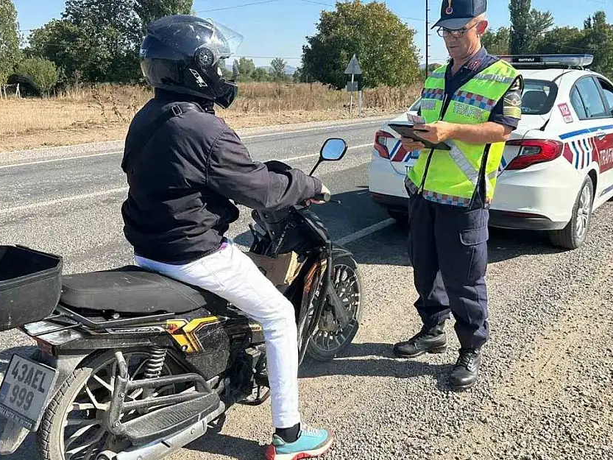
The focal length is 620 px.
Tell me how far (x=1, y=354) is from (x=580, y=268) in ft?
14.8

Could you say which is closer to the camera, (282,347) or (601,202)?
(282,347)

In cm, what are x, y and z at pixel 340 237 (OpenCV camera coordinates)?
(35, 8, 630)

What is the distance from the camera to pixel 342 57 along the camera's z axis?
48.8 metres

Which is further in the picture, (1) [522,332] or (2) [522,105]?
(2) [522,105]

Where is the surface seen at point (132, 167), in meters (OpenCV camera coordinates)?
(-0.69, -0.25, 2.45)

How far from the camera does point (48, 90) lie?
159 ft

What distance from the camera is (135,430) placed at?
2.43 metres

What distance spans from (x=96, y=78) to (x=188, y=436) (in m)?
56.0

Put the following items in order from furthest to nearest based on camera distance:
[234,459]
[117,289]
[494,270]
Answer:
[494,270], [234,459], [117,289]

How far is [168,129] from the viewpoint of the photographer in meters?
2.30

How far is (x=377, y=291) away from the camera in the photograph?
4.89m

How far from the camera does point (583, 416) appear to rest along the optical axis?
3.16 meters

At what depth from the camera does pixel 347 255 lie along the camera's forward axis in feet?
11.8

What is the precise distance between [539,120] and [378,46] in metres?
47.7

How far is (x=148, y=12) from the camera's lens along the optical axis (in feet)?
180

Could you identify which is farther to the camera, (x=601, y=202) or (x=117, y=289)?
(x=601, y=202)

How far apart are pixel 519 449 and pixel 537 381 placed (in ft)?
2.28

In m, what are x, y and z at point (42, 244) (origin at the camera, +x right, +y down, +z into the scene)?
(-2.56, 0.14, 6.03)

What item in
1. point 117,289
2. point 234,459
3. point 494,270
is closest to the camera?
point 117,289

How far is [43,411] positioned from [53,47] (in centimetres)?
5702

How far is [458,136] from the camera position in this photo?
3.22 meters

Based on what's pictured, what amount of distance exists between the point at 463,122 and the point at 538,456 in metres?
1.71
